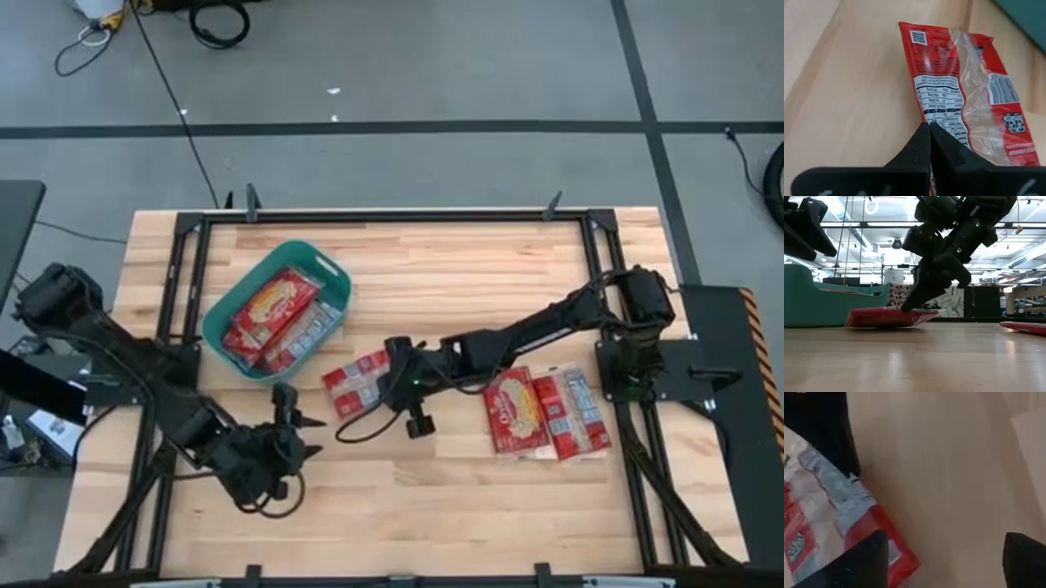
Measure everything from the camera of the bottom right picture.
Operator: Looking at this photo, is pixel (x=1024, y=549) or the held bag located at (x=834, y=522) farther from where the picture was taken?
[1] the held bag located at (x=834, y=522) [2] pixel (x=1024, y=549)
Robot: 1
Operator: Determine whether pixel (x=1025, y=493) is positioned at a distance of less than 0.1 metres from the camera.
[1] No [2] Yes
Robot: 1
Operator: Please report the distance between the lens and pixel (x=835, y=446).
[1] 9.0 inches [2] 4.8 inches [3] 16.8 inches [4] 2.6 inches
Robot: 1
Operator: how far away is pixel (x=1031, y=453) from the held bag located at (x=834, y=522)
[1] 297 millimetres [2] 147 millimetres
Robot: 2
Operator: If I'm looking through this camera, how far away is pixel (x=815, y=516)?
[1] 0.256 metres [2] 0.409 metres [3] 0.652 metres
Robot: 1
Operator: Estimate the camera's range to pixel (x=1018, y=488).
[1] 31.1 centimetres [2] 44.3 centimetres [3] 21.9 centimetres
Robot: 3
